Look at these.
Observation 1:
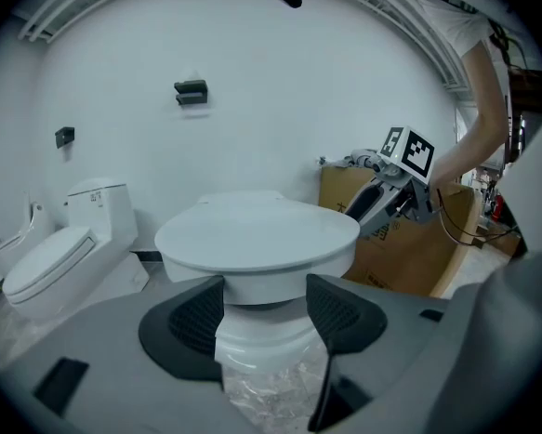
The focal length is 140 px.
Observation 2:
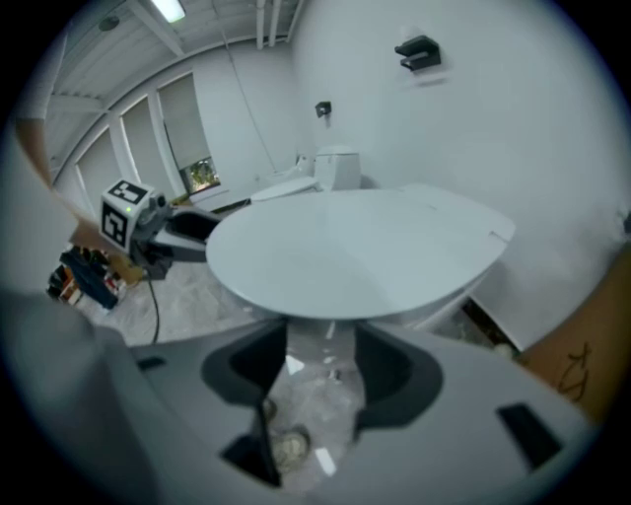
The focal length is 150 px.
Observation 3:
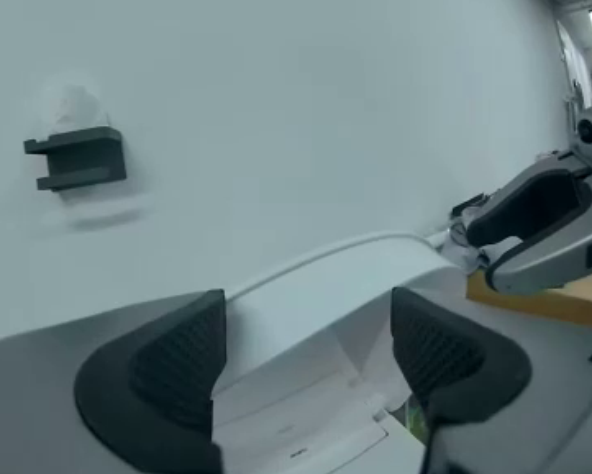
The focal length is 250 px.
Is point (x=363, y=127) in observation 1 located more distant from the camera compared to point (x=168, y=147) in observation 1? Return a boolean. True
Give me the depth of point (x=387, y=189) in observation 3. Roughly 705 mm from the viewpoint.
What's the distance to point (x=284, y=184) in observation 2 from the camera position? It's 991 mm away.
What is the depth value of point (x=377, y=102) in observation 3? Somewhere near 616 mm.
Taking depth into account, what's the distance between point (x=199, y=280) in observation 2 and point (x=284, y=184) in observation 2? Around 1000 mm, point to point.
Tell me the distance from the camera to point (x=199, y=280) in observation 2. About 973 mm.
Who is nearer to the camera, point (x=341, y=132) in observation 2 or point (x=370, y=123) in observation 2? Point (x=370, y=123) in observation 2 is closer to the camera.
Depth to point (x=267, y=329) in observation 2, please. It's roughly 76 mm from the lens.
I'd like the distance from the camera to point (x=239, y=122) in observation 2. Depth: 1667 mm.
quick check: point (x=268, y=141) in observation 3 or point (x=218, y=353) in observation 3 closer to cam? The closer one is point (x=218, y=353) in observation 3.
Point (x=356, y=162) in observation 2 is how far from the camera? Maybe 812 mm.
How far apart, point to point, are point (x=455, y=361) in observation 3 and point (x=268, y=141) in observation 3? Best guess: 548 mm.
